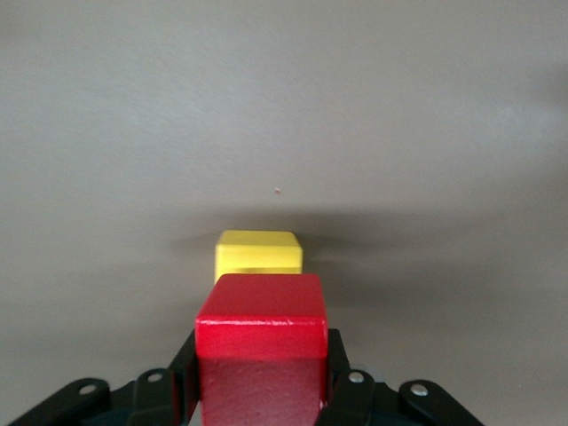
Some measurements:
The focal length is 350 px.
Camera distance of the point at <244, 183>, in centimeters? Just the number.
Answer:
24.2
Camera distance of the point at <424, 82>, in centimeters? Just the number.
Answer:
24.1
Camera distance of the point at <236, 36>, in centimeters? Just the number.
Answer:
22.6
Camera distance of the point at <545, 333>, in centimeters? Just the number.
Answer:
28.4
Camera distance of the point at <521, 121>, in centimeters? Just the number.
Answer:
25.2
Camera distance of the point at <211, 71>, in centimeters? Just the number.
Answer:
22.8
